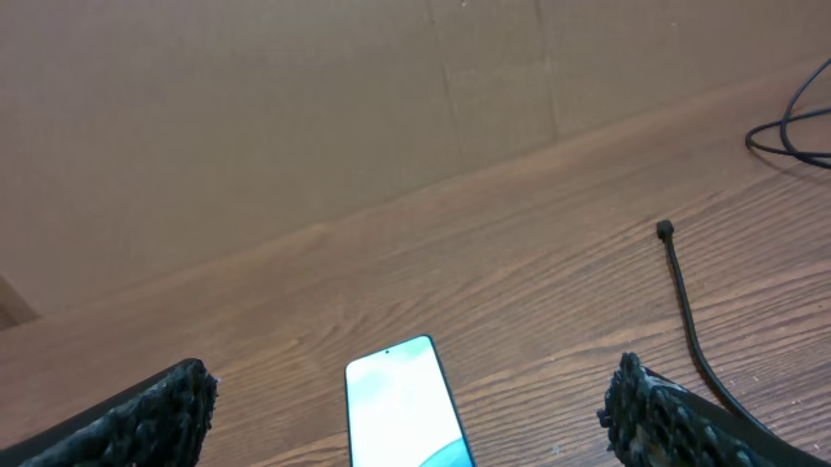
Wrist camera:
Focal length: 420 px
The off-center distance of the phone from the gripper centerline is 7 millimeters left.
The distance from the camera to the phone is 281 millimeters.
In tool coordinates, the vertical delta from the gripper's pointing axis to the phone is 165 millimeters down.
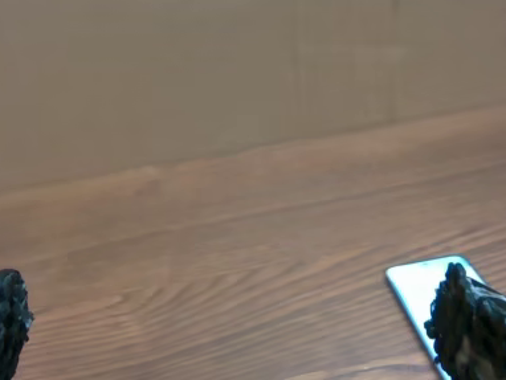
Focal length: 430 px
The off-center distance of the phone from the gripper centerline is 158 millimeters right.
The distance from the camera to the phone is 382 millimeters.
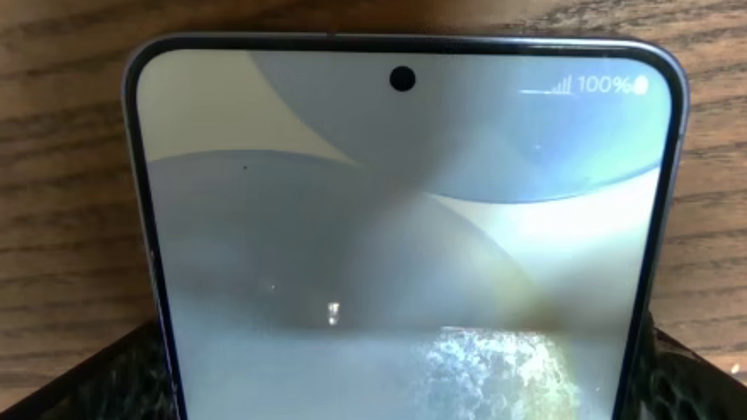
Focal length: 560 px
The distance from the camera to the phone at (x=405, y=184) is 80 millimeters.
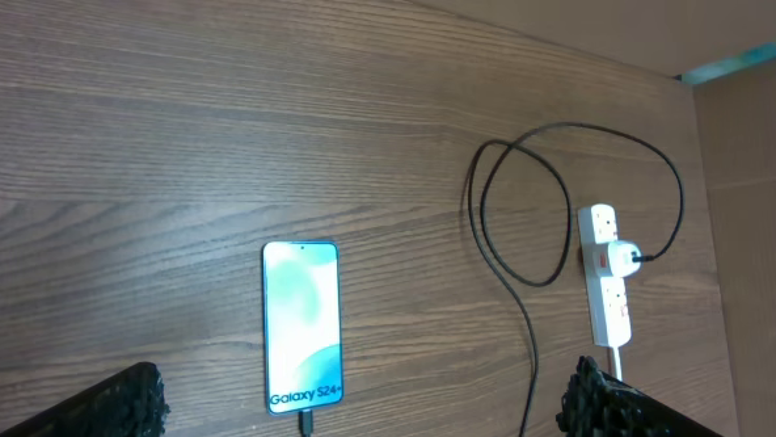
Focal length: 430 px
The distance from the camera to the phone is 408 millimeters.
